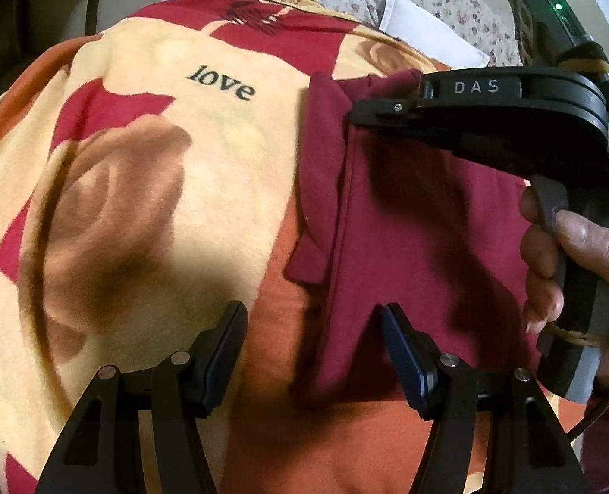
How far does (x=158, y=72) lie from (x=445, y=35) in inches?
34.05

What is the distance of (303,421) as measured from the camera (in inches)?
4.41

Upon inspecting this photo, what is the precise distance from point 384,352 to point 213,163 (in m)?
0.134

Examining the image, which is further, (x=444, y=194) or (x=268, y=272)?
(x=444, y=194)

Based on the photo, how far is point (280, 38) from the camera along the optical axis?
0.243m

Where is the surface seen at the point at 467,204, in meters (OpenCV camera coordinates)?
(0.129, -0.034, 0.181)

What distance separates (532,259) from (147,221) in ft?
0.589

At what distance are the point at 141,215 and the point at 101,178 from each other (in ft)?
0.107

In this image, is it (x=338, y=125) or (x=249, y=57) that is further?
(x=249, y=57)

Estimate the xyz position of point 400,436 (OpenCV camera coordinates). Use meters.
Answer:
(0.055, 0.112, 0.120)

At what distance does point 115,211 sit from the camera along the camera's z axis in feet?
0.332

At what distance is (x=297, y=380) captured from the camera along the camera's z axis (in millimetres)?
120

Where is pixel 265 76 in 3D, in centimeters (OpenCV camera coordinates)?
(-3.2, -13.7, 18.1)

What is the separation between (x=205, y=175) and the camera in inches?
5.14

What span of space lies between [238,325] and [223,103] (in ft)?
0.470

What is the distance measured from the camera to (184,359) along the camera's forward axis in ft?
0.244

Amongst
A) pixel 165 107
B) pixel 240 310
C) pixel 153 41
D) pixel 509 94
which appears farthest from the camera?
pixel 153 41

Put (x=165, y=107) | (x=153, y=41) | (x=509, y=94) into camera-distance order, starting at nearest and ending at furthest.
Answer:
(x=509, y=94), (x=165, y=107), (x=153, y=41)

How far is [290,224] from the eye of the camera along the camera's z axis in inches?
5.94

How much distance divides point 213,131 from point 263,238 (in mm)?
73

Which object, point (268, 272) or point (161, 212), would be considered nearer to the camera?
point (161, 212)

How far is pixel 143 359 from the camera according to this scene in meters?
0.090

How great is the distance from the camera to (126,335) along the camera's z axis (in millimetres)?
89
